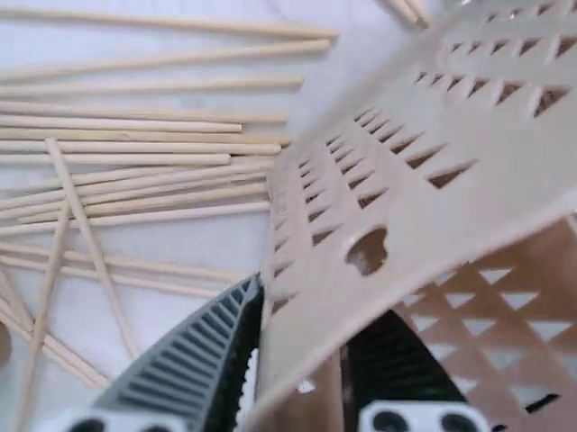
The distance from the camera to point (276, 136) is 7.9 inches.
The camera is separated from point (390, 27) by 7.3 inches.
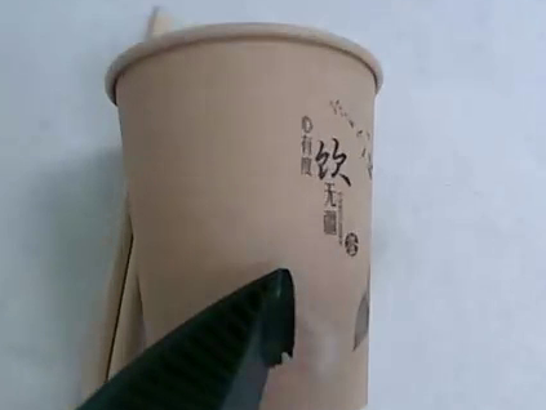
The distance from the camera to the paper cup at pixel (244, 173) is 5.1 inches.
The camera is separated from point (329, 373) by 5.2 inches.
